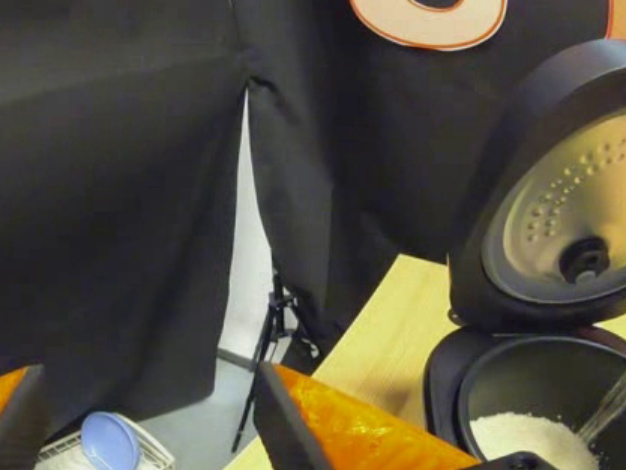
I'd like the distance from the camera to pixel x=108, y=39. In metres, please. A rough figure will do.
0.57 metres.
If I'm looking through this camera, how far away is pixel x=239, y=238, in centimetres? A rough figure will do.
117 centimetres.
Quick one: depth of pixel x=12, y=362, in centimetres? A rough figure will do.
58 centimetres.
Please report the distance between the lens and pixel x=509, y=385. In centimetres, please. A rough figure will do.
37 centimetres.
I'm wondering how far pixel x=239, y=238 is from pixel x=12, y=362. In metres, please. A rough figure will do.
0.67 metres.
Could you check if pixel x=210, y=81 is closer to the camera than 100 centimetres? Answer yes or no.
Yes.
